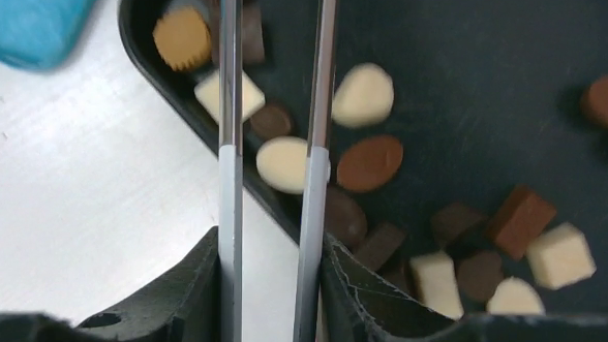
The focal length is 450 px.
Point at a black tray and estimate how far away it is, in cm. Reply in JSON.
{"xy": [494, 20], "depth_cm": 24.1}
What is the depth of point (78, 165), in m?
0.254
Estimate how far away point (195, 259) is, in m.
0.110
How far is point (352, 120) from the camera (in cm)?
24.0
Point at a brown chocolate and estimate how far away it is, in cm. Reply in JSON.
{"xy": [524, 214], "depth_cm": 23.5}
